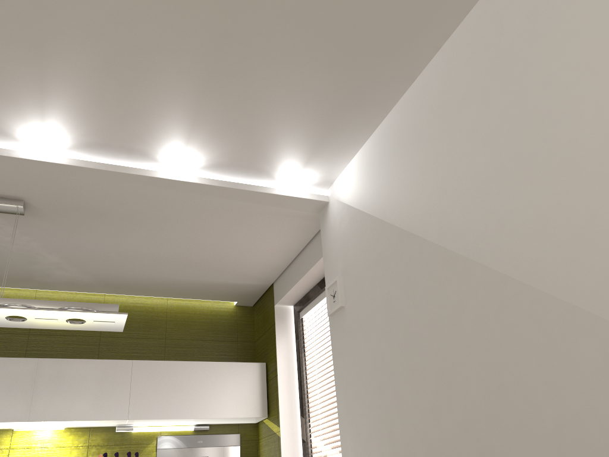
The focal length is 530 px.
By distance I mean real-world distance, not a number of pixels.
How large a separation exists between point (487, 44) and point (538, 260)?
2.88 feet

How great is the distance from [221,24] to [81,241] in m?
2.03

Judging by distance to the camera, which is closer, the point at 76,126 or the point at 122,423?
the point at 76,126

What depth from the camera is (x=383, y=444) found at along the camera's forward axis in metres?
2.39

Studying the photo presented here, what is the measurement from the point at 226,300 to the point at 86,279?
1.20m

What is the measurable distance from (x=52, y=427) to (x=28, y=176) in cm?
206

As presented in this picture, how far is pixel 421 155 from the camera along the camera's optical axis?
93.2 inches

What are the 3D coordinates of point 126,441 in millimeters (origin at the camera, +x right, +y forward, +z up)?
(-1357, 4031, -1630)

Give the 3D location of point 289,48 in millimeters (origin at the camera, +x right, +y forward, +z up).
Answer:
(-62, 2258, 770)

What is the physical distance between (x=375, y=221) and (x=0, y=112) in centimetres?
188

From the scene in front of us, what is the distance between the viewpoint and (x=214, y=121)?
265 cm

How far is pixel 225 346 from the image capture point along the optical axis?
465 centimetres

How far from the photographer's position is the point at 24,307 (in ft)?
9.09

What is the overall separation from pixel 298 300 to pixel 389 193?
194 centimetres

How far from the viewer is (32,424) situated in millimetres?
3675

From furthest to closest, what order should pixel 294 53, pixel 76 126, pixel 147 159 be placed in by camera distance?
pixel 147 159, pixel 76 126, pixel 294 53

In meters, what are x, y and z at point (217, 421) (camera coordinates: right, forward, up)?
(-0.69, 4.18, -1.53)

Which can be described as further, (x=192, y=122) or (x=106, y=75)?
(x=192, y=122)

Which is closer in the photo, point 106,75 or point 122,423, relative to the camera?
point 106,75

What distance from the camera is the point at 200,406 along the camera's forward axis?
4.02m

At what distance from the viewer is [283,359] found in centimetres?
421

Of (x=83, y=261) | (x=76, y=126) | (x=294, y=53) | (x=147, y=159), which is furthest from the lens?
(x=83, y=261)

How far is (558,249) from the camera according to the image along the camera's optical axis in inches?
63.1
